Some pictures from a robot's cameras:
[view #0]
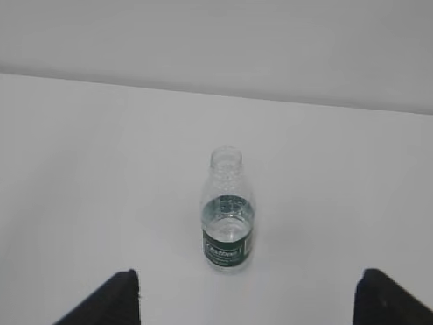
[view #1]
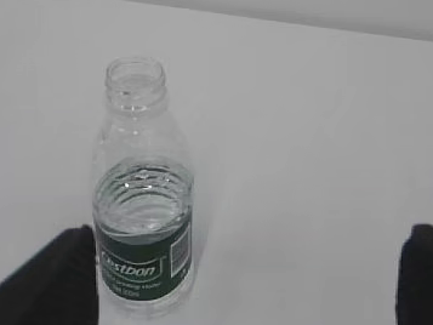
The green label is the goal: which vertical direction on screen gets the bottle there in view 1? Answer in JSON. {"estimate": "down"}
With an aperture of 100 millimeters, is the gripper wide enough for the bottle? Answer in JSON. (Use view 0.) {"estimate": true}
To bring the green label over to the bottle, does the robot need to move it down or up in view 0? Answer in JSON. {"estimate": "up"}
